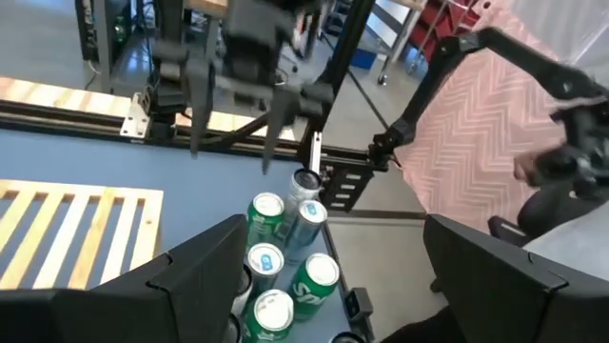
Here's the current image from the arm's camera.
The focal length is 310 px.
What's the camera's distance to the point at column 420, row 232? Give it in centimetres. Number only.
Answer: 217.0
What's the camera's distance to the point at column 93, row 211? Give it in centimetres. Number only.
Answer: 38.8
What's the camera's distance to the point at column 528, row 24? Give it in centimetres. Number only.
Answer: 148.1
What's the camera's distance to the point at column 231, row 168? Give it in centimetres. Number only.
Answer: 77.9
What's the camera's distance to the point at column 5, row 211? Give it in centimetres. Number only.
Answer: 34.7
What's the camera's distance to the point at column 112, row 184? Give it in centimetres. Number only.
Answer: 62.5
